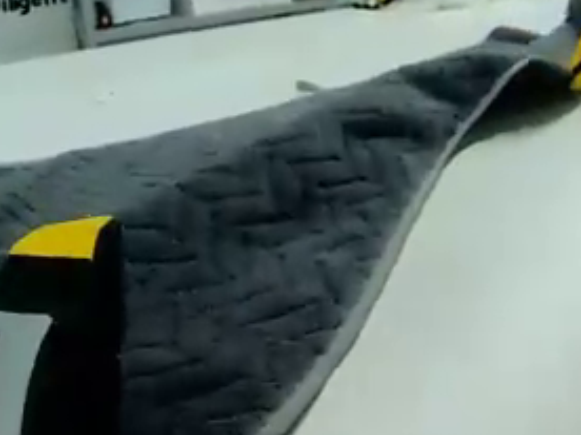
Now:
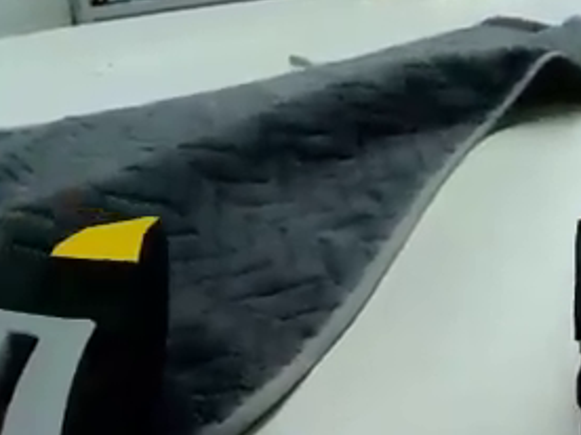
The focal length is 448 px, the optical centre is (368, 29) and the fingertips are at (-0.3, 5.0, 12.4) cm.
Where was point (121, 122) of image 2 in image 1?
[123, 157]
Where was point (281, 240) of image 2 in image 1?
[279, 266]
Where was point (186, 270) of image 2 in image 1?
[190, 298]
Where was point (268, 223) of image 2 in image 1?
[266, 249]
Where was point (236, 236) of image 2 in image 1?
[236, 262]
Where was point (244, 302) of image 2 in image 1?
[252, 326]
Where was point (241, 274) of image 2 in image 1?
[244, 300]
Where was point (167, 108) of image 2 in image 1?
[171, 140]
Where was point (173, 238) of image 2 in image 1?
[173, 264]
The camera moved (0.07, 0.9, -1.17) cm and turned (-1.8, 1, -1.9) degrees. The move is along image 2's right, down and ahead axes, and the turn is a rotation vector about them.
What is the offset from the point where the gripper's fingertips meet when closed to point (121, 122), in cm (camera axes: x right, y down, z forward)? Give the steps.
Same point in image 1: (123, 157)
Lens distortion: too large to triangulate
Depth by eye ≈ 28.6 cm
Right of the camera ≈ -18.1 cm
Down from the camera ≈ 6.8 cm
From the fingertips = (right, down, depth) - fingertips = (-18.1, 6.8, 28.6) - (-0.3, 5.0, 12.4) = (-17.8, 1.8, 16.2) cm
Between the fingers? no
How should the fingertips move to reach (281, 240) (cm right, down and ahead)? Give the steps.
Same point in image 1: (279, 266)
Lens distortion: too large to triangulate
Depth by eye ≈ 16.1 cm
Right of the camera ≈ -3.5 cm
Down from the camera ≈ 8.4 cm
From the fingertips = (right, down, depth) - fingertips = (-3.5, 8.4, 16.1) - (-0.3, 5.0, 12.4) = (-3.2, 3.4, 3.7) cm
Between the fingers? no
